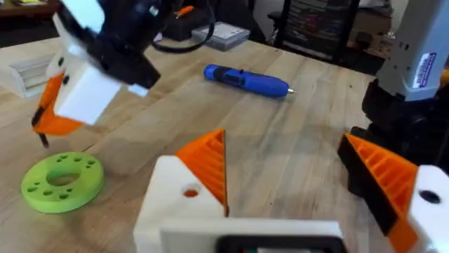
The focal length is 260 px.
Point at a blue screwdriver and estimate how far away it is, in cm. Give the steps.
Position in the image: (267, 85)
Opposite edges: (204, 70), (295, 92)
Size in the image = sqrt((295 - 204)**2 + (92 - 70)**2) = 94 px
True size ~ 23.0 cm
Distance from the camera = focal length * true size / size in the image = 260 * 23.0 / 94 = 63.6 cm
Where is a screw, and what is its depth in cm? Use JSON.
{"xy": [153, 10], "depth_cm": 21.1}
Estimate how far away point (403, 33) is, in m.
0.30
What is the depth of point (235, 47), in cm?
86.2
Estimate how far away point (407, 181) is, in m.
0.12
